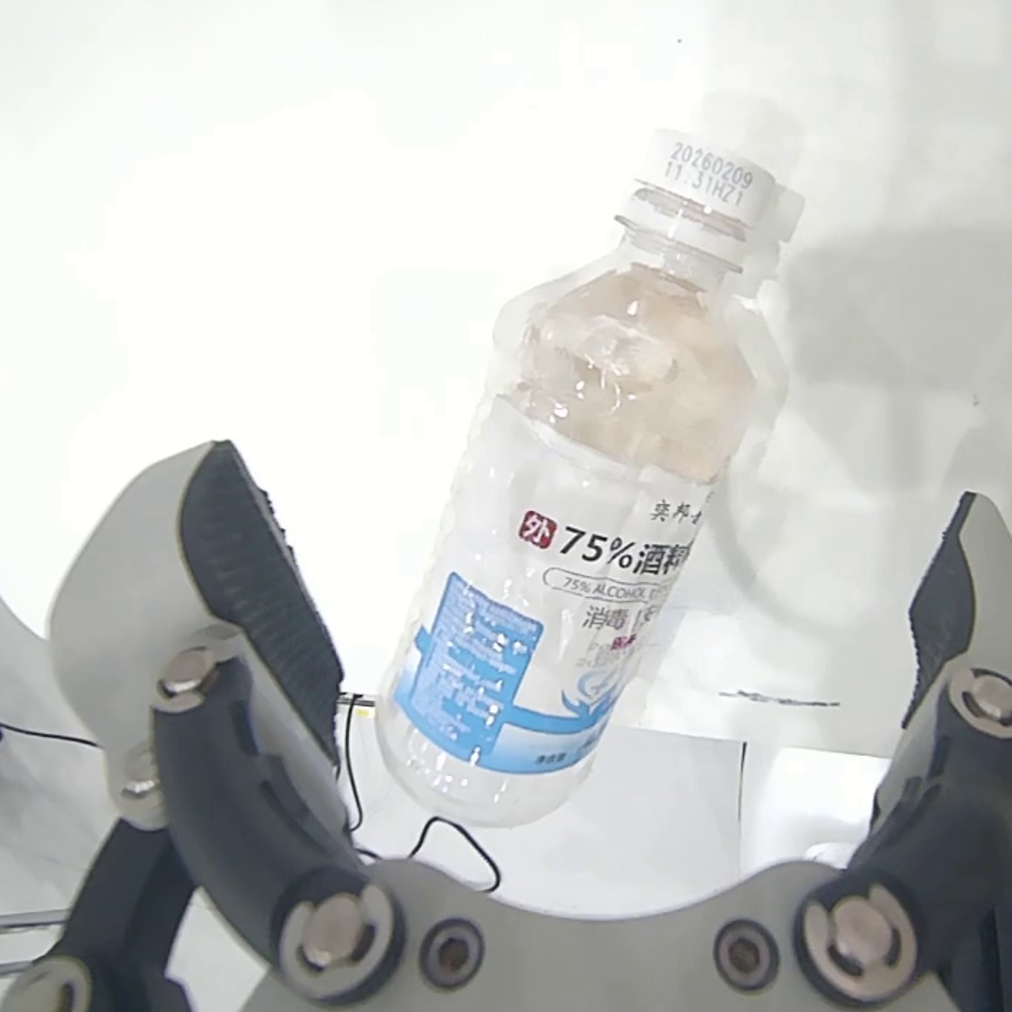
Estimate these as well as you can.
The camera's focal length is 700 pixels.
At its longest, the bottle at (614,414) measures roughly 164 mm.
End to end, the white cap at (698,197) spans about 27 mm.
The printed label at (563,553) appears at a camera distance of 149 mm.
